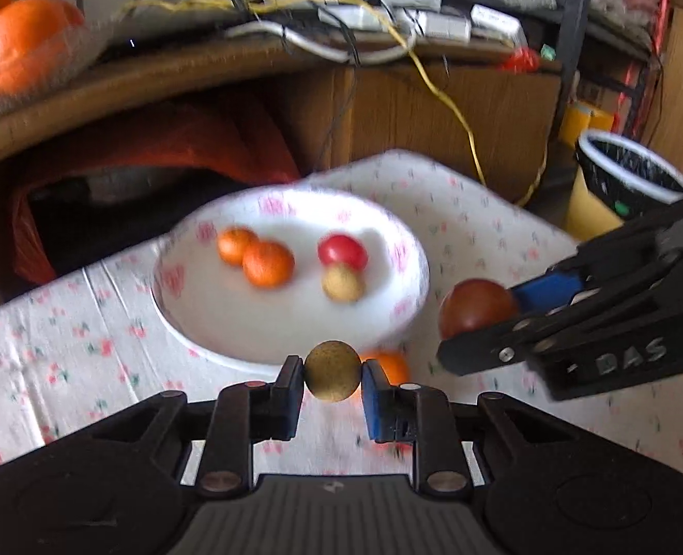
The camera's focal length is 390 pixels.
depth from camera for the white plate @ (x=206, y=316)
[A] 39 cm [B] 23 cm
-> B
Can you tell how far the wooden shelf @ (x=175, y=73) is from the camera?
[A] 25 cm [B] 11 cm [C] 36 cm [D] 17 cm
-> A
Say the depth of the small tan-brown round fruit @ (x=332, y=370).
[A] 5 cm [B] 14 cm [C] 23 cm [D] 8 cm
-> B
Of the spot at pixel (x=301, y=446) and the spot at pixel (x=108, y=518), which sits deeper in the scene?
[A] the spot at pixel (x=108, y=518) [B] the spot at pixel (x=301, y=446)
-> B
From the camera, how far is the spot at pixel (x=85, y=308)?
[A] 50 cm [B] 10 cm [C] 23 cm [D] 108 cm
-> C
